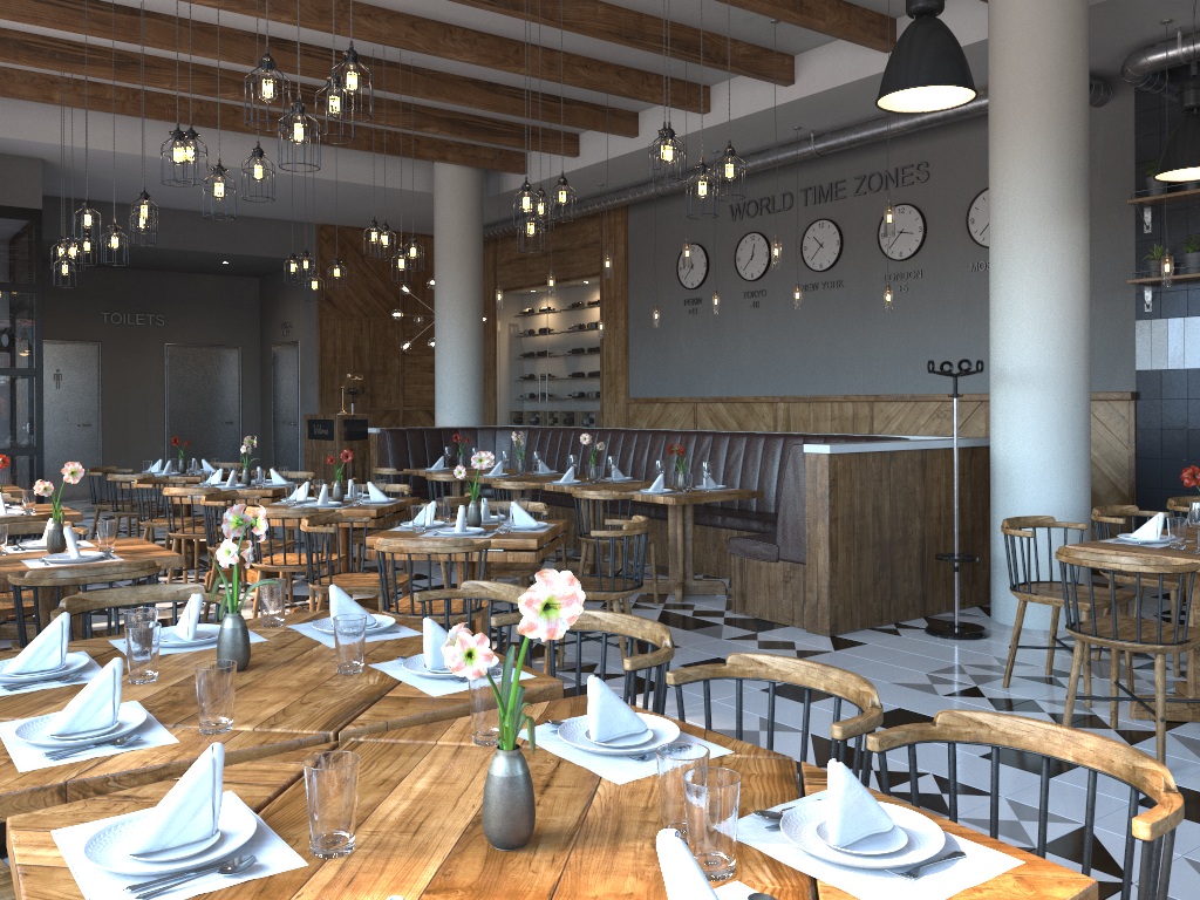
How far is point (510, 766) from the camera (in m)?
1.424
